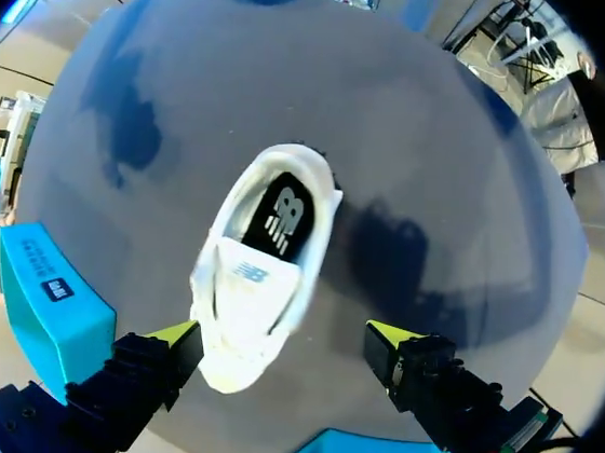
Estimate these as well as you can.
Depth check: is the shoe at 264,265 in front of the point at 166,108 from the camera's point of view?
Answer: Yes
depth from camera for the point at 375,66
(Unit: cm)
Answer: 24.4
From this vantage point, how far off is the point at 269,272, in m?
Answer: 0.159
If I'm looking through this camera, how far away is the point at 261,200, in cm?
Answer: 20.0
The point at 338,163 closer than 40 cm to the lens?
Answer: Yes
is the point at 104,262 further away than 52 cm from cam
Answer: No
